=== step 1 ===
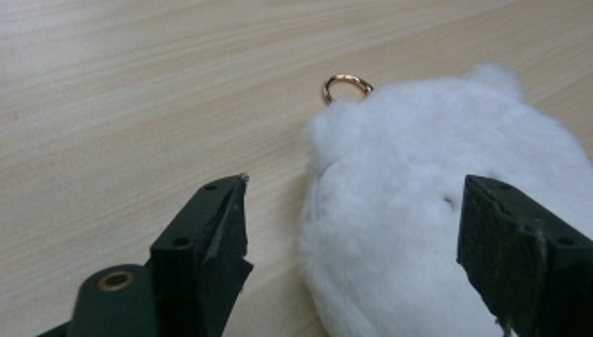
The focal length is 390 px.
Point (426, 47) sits 24.2 centimeters from the camera.
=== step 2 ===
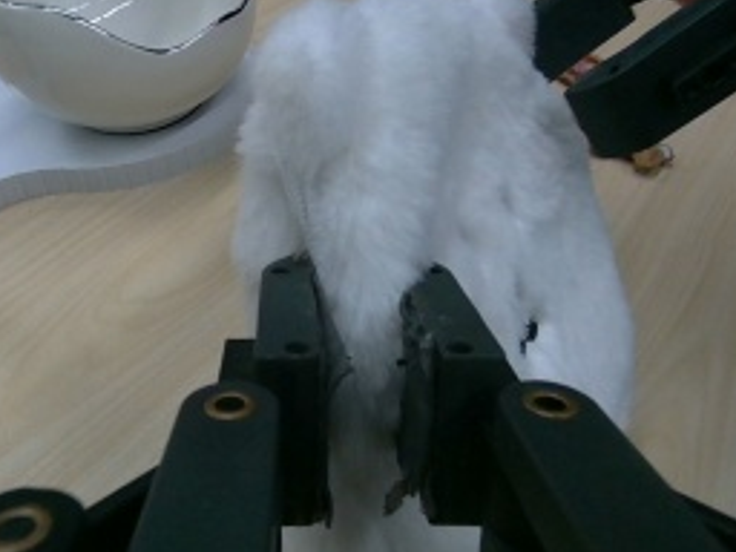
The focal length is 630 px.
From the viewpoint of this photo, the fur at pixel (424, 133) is 11.6 centimeters away.
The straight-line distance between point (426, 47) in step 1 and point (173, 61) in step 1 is 15.3 centimeters.
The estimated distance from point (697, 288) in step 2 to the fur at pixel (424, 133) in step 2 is 20.9 centimeters.
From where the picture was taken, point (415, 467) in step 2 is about 8.8 centimeters away.
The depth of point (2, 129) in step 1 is 15.2 centimeters.
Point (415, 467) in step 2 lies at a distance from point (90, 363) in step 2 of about 18.0 centimeters.
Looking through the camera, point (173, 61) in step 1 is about 19.0 centimeters away.
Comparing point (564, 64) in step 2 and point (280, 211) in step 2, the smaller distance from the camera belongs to point (280, 211) in step 2.
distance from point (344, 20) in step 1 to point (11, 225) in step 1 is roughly 19.7 centimeters
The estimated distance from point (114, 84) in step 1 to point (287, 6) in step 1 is 11.4 centimeters.
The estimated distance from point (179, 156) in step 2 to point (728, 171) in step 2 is 27.7 centimeters.
